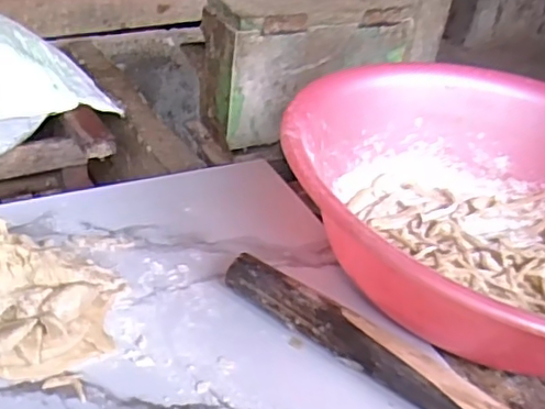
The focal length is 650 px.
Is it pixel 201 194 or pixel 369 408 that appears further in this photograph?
pixel 201 194

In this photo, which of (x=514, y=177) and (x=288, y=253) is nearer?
(x=288, y=253)

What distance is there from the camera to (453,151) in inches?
30.10

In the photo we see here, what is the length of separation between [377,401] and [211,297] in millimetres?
164

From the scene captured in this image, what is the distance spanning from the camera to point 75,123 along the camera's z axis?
107.1 cm

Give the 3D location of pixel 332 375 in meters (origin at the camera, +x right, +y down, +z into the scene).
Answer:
(0.046, 0.131, 0.501)

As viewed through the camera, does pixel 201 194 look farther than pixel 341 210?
Yes

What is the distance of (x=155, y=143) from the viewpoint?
122.9cm

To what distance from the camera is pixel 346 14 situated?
109.2cm

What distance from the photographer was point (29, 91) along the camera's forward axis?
109.8 centimetres

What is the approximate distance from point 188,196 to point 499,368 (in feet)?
1.121

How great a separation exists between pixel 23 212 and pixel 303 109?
29.6 cm

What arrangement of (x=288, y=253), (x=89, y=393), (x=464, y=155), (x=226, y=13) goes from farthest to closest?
(x=226, y=13) → (x=464, y=155) → (x=288, y=253) → (x=89, y=393)

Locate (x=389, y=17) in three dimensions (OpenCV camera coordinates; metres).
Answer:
(0.200, -0.321, 1.134)

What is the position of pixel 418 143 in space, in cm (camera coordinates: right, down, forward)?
(16.6, -7.0, 75.7)

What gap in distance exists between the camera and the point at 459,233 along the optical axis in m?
0.645

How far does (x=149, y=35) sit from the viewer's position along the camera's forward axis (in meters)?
1.749

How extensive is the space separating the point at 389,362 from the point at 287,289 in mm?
99

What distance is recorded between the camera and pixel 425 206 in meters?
0.703

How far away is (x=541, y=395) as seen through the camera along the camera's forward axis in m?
0.530

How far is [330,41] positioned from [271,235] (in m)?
0.569

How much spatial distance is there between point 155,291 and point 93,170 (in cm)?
88.4

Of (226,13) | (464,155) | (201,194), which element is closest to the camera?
(201,194)
